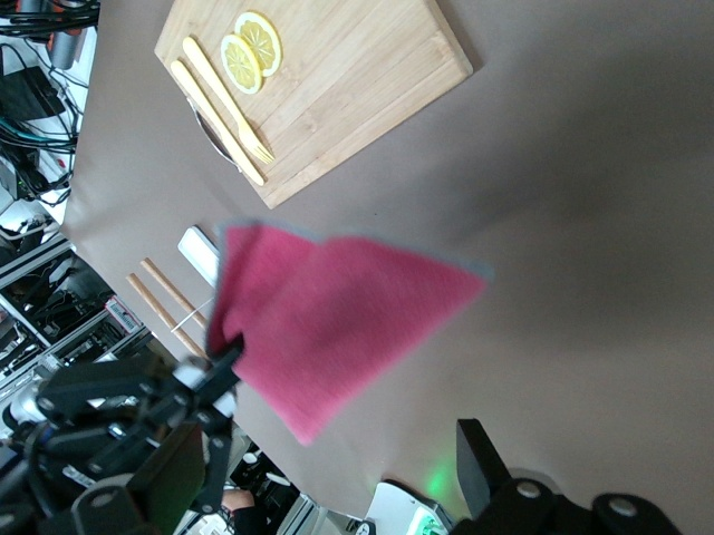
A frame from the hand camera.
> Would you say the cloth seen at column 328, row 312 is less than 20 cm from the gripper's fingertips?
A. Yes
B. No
A.
